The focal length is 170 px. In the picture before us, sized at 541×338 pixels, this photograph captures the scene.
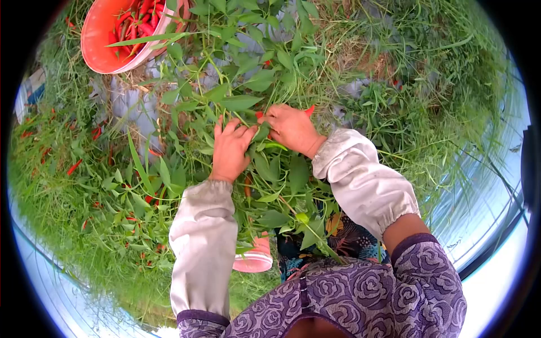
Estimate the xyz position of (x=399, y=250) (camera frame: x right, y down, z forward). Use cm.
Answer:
(19.3, 12.1, 18.7)

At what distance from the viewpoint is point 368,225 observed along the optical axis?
0.948ft

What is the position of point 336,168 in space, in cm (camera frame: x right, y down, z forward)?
(12.6, -0.4, 32.3)

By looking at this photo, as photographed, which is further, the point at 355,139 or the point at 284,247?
the point at 284,247

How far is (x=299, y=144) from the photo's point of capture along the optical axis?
1.156 feet

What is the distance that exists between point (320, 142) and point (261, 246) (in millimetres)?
933

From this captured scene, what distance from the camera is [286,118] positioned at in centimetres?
34.3

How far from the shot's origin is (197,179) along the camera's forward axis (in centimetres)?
47.3

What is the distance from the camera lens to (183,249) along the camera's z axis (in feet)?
0.85

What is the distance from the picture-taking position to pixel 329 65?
64.1cm

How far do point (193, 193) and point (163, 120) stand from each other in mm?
531

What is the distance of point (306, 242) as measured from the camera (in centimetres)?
36.1

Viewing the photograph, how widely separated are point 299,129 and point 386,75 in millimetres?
658

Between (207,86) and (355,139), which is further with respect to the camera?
(207,86)

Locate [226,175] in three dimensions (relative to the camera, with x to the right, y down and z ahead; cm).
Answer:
(-9.7, 1.3, 36.6)

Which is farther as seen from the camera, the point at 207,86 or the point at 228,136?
the point at 207,86

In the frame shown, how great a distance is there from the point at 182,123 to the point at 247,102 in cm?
56.8

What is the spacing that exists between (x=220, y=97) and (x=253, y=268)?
1.26m

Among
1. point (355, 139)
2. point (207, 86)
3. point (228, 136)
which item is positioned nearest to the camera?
point (355, 139)

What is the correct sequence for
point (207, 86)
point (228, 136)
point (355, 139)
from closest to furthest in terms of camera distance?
point (355, 139), point (228, 136), point (207, 86)

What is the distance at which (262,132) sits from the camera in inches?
14.56

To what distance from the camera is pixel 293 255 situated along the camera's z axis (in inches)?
22.57

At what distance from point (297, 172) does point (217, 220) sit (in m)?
0.20
